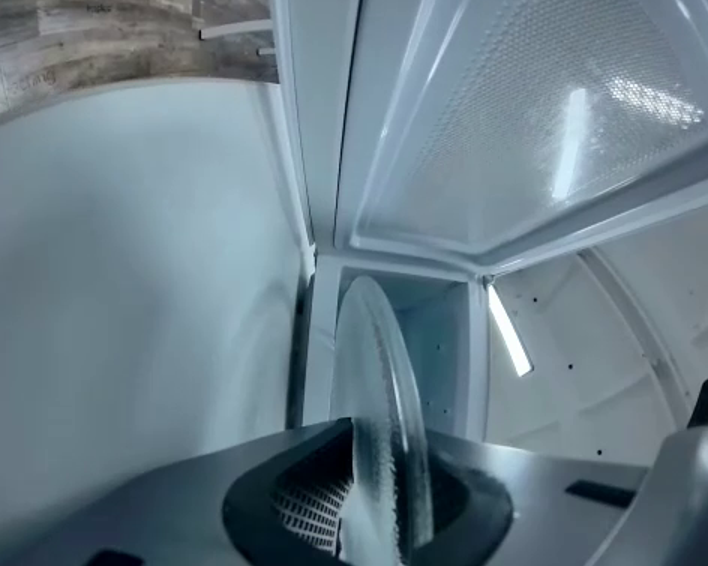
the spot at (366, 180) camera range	5.3 in
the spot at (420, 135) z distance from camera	4.1 in
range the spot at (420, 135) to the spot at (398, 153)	0.7 in
